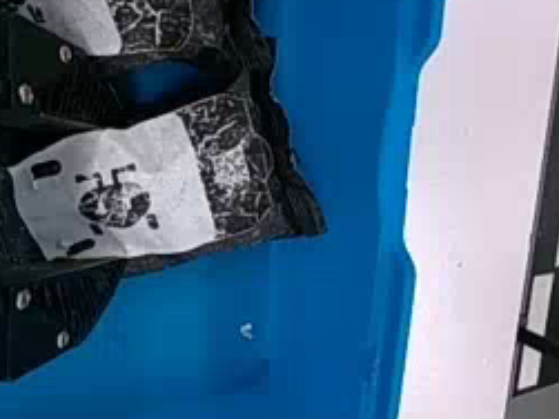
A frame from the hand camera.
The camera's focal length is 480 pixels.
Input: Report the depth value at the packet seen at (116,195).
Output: 7.1 inches
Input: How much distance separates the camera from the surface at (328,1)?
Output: 8.2 inches
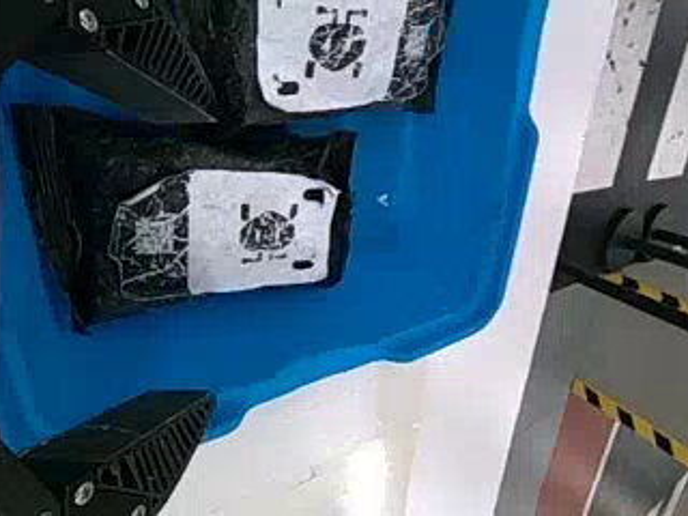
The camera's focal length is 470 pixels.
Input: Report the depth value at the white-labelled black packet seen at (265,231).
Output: 8.2 inches
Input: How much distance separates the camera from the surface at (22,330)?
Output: 6.5 inches
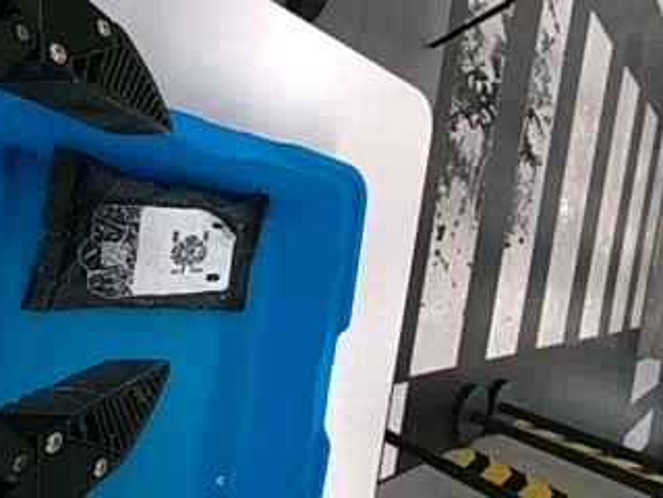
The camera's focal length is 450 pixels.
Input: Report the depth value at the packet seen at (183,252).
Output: 11.2 inches
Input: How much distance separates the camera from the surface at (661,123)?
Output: 188.5 inches
